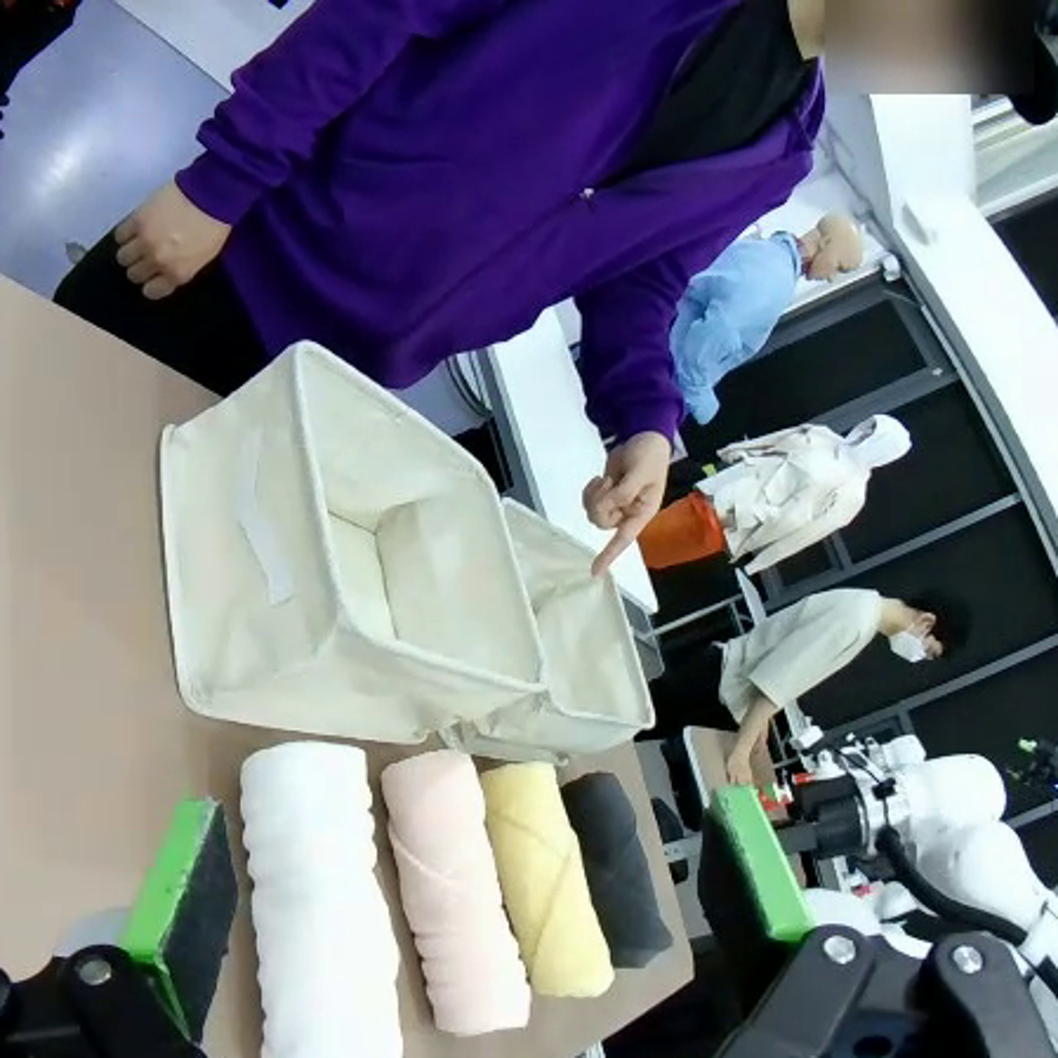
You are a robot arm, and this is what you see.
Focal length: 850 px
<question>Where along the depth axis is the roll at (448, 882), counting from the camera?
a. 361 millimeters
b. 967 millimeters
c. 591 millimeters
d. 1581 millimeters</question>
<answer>c</answer>
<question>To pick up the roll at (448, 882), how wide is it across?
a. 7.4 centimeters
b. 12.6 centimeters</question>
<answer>a</answer>
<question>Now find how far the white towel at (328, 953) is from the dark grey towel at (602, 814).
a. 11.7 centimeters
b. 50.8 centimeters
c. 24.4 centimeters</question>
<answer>b</answer>
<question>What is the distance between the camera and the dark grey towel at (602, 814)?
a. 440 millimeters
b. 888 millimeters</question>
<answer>b</answer>
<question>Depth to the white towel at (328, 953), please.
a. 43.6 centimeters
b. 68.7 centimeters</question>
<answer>a</answer>
